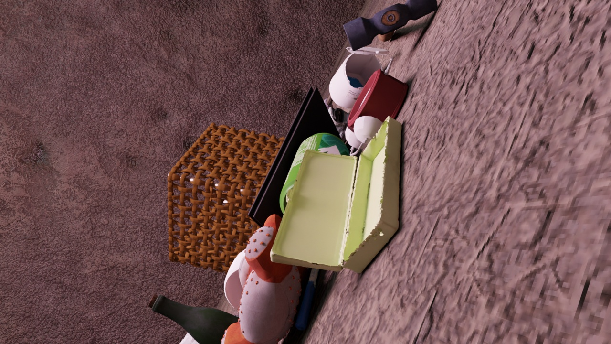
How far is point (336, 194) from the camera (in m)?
0.416
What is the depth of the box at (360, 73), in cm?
76.6
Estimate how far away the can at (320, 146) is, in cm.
61.7
